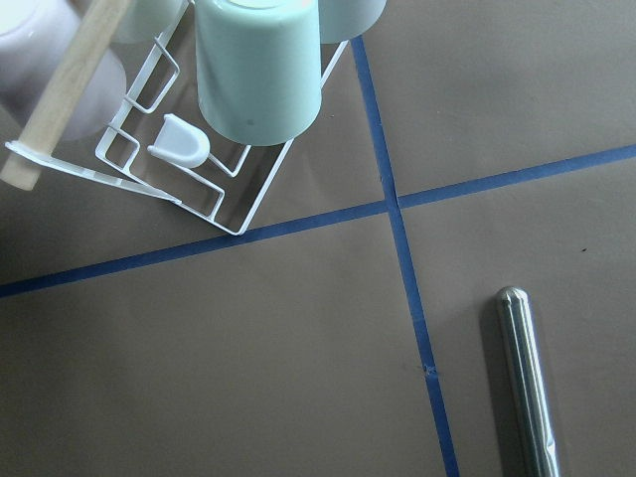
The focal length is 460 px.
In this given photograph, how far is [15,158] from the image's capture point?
19.6 cm

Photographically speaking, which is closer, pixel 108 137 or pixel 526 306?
pixel 526 306

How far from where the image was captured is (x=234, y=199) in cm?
36.5

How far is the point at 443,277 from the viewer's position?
0.360 m

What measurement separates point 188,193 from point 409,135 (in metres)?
0.180

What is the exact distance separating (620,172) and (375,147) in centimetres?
19.0

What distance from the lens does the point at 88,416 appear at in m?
0.370

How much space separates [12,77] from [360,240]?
9.55 inches

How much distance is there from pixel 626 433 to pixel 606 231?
15.7cm

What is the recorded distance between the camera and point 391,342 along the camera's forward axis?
36.1 centimetres

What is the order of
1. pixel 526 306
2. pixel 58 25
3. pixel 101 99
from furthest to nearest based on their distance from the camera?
pixel 526 306 > pixel 101 99 > pixel 58 25

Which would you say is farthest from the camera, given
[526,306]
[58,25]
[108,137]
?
[108,137]

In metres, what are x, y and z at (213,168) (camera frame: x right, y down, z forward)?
(-0.083, -0.057, 0.365)

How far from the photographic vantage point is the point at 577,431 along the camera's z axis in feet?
1.166

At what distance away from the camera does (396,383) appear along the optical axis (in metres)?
0.361

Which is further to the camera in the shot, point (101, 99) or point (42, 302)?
point (42, 302)

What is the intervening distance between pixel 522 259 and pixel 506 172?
6.9cm

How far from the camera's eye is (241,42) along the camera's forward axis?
0.702 feet

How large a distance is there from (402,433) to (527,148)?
24.2 centimetres

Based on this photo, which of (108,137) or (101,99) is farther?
(108,137)

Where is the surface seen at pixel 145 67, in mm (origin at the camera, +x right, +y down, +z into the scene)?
(-135, -136, 360)

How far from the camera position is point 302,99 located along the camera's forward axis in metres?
0.254

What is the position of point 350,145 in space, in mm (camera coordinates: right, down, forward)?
(25, -75, 363)
